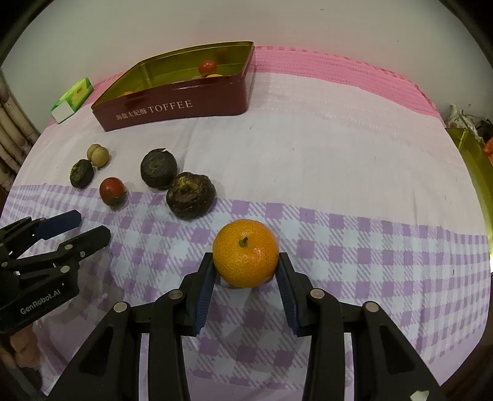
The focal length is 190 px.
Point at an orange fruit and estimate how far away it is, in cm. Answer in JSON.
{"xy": [245, 250], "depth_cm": 10.0}
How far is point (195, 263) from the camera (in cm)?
12.9
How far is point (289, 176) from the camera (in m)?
0.157
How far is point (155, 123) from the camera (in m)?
0.210
